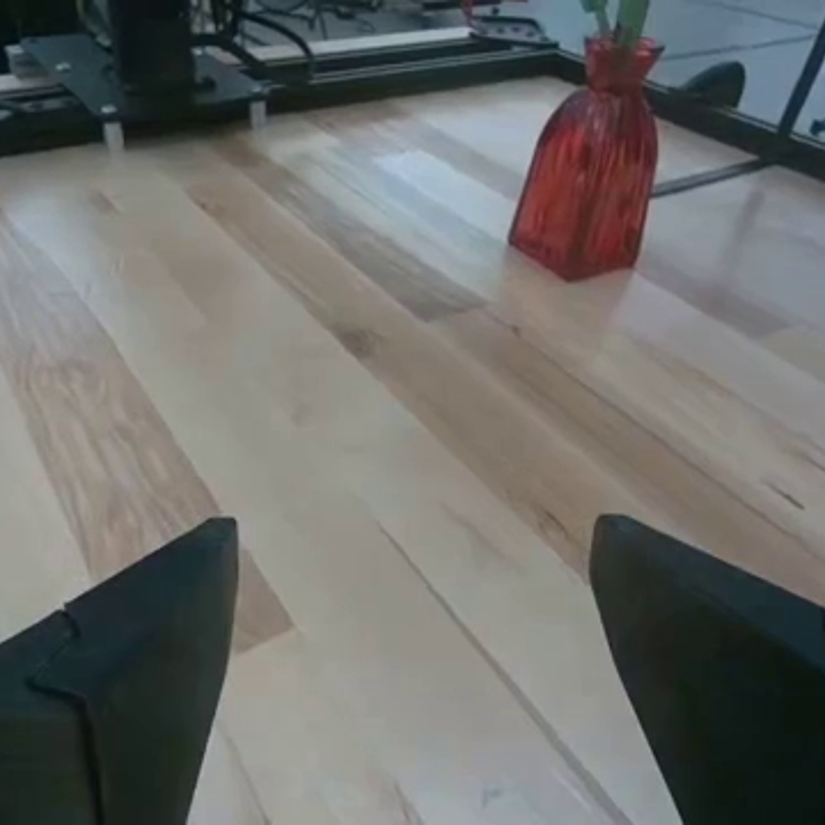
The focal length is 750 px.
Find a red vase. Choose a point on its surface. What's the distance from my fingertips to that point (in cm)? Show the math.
Where the fingertips would meet: at (418, 542), depth ~ 10.9 cm
Red vase: at (590, 175), depth ~ 36.3 cm
Forward = object depth - fingertip depth = 36.3 - 10.9 = 25.4 cm
Right of the fingertips ~ 10.9 cm
Down from the fingertips ~ -13.6 cm
Straight-line distance = sqrt(forward**2 + right**2 + down**2) = sqrt(25.4**2 + 10.9**2 + (-13.6)**2) = 30.8 cm
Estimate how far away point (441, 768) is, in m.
0.187
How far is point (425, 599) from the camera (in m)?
0.227
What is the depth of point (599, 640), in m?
0.218
